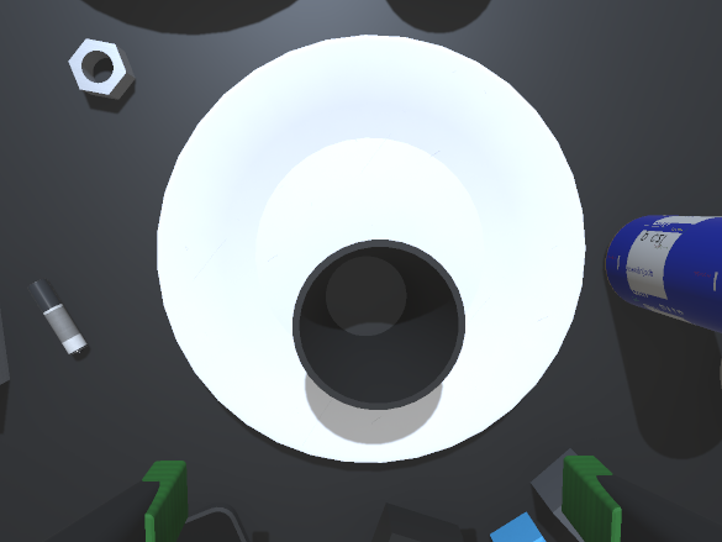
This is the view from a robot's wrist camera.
What depth does the camera see the battery at column 57, row 316 at?
Answer:
28.5 cm.
I'd like to know the distance between the cube at column 521, row 541 and the surface at column 409, row 110.
Answer:
25.0 cm.
Compute the depth of the cube at column 521, row 541 in camera coordinates.
Answer:
30.7 cm.
